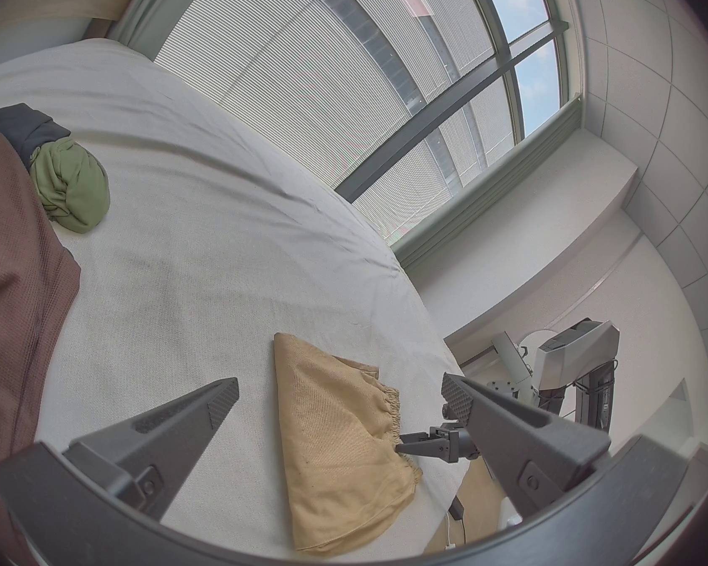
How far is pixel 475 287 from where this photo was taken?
72.35 inches

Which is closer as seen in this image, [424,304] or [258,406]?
[258,406]

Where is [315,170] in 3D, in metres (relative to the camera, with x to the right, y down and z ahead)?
(-0.240, -0.713, 1.258)

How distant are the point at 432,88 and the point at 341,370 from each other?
1.679 meters

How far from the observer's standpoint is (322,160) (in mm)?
1223

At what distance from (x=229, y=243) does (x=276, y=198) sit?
0.925 feet

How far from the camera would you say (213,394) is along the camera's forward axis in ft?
0.230

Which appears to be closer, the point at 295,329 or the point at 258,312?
the point at 258,312

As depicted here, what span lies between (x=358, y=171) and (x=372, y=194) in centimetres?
19.5

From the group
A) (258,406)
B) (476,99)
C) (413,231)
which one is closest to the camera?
(258,406)

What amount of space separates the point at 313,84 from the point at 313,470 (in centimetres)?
138.0

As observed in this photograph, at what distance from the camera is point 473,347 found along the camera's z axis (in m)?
2.165

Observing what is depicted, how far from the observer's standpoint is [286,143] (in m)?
1.044

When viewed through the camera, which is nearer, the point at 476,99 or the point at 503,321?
the point at 476,99

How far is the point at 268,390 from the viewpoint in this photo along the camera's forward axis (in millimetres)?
232

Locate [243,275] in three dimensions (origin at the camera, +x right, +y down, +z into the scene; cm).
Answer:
(-16.6, -1.0, 30.3)

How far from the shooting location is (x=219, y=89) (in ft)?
2.196

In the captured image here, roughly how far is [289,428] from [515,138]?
2608mm

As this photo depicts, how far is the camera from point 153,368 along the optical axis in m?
0.142

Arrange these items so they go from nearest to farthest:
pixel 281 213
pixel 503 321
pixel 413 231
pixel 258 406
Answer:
pixel 258 406 → pixel 281 213 → pixel 413 231 → pixel 503 321

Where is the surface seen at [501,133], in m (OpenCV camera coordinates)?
(1.330, -1.278, 1.453)

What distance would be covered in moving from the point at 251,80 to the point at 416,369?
137.6 centimetres

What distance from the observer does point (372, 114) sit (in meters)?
1.090
